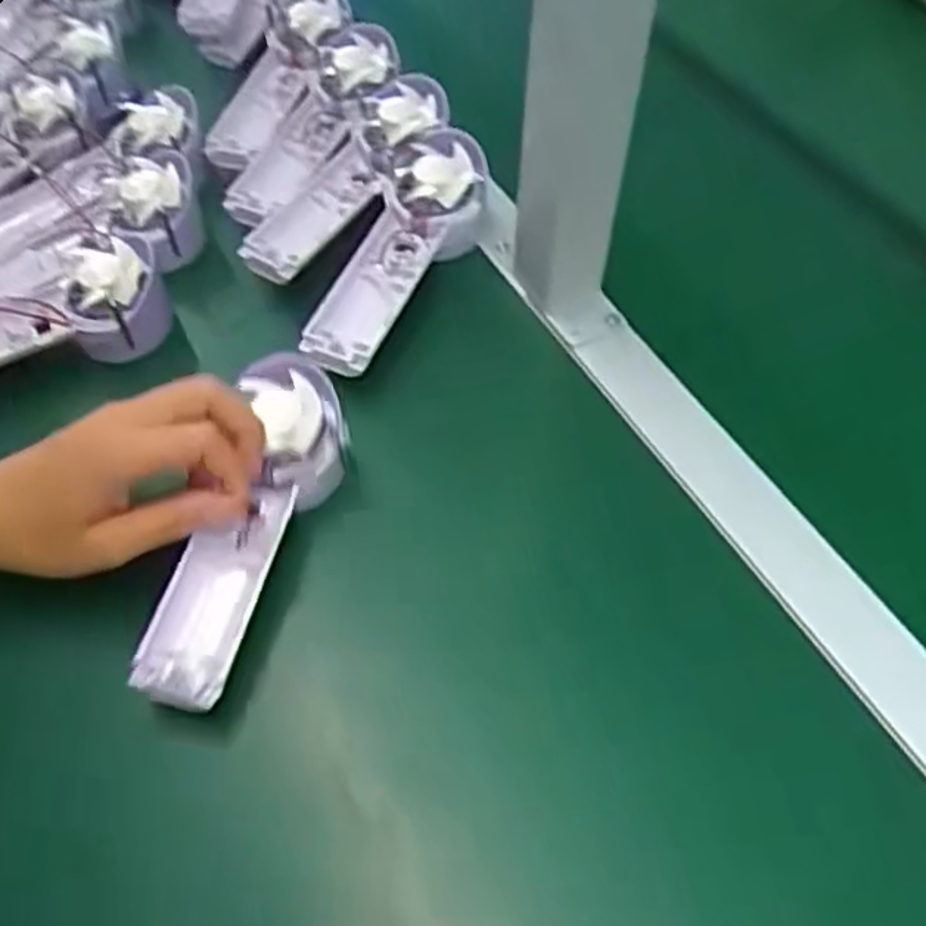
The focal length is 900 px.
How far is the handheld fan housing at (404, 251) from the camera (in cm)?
52.6
